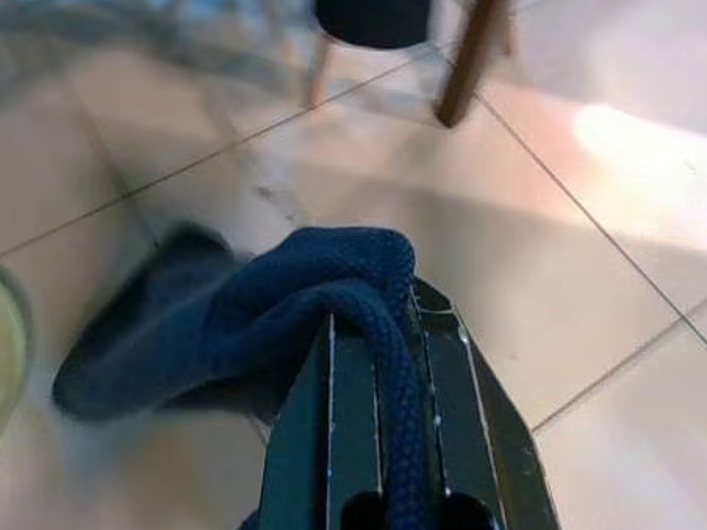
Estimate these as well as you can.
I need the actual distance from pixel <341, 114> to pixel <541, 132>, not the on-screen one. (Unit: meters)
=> About 0.317 meters
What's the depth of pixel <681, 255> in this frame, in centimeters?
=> About 92.0 centimeters
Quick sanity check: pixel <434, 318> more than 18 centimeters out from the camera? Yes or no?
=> No
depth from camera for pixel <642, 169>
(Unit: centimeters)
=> About 97.9 centimeters
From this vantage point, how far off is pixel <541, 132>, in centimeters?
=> About 100.3 centimeters
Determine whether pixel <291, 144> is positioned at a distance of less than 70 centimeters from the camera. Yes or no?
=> No
